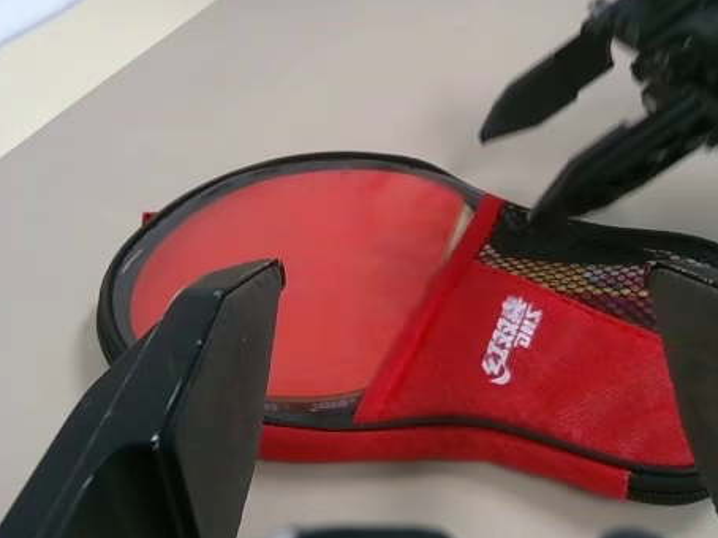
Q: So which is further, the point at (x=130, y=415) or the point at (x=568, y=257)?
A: the point at (x=568, y=257)
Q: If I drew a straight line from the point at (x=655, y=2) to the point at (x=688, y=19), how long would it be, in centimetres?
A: about 1.6 centimeters
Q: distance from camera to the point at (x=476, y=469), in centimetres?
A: about 20.8 centimeters
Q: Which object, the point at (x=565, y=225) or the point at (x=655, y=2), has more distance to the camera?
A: the point at (x=565, y=225)
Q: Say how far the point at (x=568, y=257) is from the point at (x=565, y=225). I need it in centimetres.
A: about 1.9 centimeters
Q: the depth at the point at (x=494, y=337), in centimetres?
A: about 22.1 centimeters
